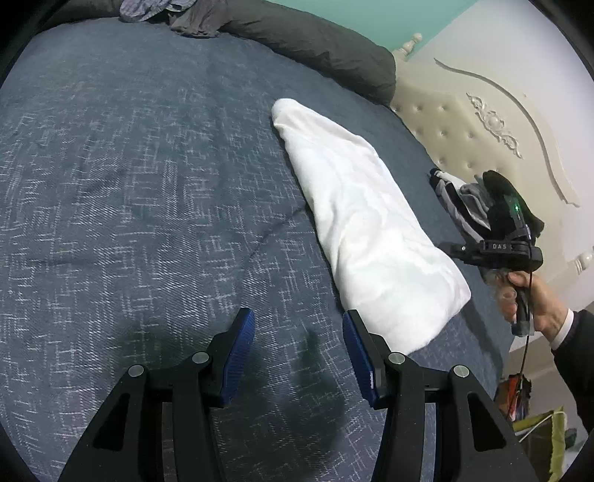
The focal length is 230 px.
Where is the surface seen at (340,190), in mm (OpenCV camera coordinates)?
(43, -57, 207)

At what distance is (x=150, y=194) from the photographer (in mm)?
120

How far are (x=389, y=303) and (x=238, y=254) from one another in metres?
0.119

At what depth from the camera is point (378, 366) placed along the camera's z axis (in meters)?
0.070

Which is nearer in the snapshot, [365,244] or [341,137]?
[365,244]

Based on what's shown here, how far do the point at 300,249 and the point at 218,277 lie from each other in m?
0.073

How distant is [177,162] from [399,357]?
0.179 m

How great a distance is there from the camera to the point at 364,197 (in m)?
0.220

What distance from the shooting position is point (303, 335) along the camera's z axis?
0.142m

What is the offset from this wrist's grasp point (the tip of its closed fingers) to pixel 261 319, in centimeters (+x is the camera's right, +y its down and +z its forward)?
(-2.1, 0.7, 0.3)

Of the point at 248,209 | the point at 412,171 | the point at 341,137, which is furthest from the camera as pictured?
the point at 412,171

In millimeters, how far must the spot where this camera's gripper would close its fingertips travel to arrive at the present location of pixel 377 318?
71

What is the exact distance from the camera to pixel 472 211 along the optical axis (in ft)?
1.637

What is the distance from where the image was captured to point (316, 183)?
201 mm

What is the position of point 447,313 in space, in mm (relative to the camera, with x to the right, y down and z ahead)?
(155, 64, 190)

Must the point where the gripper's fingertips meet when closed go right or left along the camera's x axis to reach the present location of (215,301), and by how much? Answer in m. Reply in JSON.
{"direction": "left", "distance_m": 0.044}

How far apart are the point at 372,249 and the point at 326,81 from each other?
0.758m

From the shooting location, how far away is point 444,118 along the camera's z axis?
751 mm

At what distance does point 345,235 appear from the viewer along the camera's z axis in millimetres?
185

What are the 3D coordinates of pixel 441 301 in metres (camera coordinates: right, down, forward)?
(0.144, 0.050, 0.189)

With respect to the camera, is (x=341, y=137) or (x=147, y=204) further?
(x=341, y=137)

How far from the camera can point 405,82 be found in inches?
34.55

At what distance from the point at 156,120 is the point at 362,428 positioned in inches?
11.24

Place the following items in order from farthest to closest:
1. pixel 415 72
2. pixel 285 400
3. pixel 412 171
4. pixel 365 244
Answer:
pixel 415 72 → pixel 412 171 → pixel 365 244 → pixel 285 400

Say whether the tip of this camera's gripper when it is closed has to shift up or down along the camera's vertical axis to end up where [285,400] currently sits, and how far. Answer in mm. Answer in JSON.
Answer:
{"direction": "down", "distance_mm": 49}

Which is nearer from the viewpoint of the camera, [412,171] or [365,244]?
[365,244]

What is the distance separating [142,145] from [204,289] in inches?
4.68
